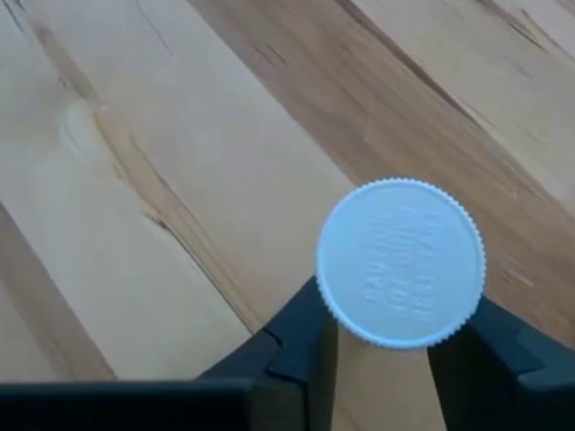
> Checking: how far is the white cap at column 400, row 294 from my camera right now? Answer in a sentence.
The camera sees the white cap at column 400, row 294 at a depth of 6.4 cm.
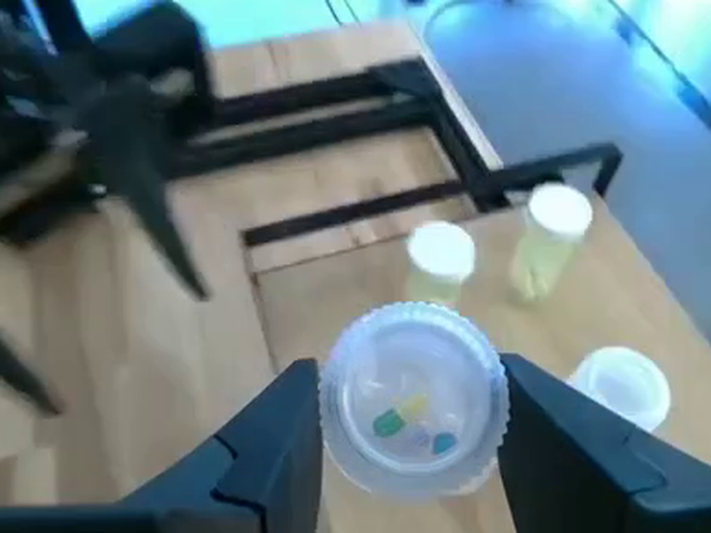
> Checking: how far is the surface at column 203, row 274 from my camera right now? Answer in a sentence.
The camera sees the surface at column 203, row 274 at a depth of 48.4 cm.
